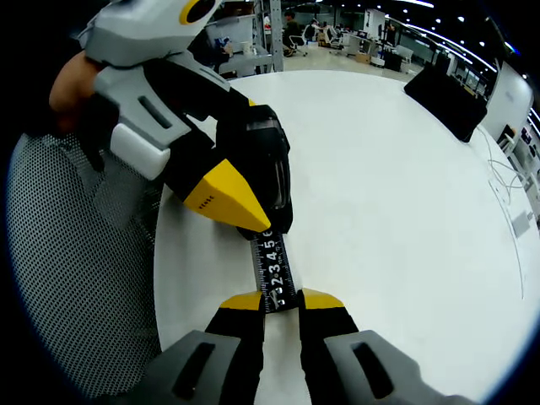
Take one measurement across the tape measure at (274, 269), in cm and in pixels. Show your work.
Physical size ≈ 2.6 cm
Endpoints: (255, 275), (290, 266)
Size in the image = √((290 − 255)² + (275 − 266)²) = 36 px
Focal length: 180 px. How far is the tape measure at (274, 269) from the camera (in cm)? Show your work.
Distance = focal length × physical size ÷ size in the image = 180 × 2.6 ÷ 36 = 13.0 cm
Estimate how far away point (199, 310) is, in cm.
12.0
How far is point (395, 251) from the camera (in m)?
0.137
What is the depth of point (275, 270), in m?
0.122
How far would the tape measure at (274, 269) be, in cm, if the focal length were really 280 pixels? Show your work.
Distance = focal length × physical size ÷ size in the image = 280 × 2.6 ÷ 36 = 20.2 cm
